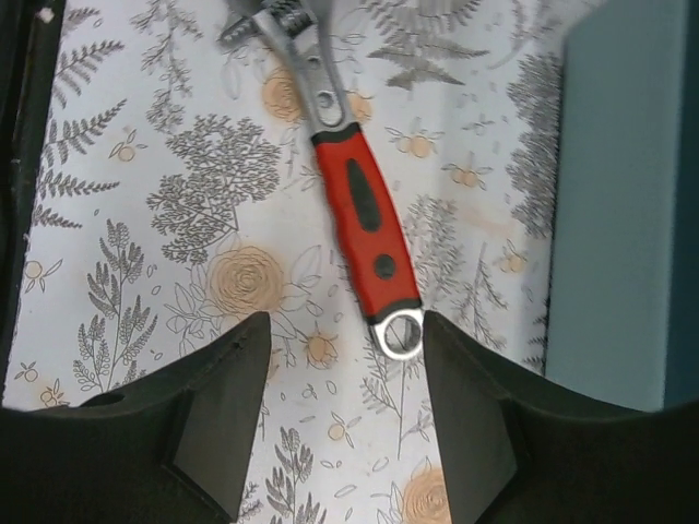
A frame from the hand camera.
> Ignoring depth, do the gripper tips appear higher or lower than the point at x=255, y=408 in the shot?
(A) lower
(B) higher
B
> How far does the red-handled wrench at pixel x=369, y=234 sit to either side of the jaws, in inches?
right: 0.5in
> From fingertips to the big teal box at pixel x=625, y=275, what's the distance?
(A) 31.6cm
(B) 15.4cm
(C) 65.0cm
B
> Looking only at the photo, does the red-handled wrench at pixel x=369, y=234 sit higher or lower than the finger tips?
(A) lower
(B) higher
B
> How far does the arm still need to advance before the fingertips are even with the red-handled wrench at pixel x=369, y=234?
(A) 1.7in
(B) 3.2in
B
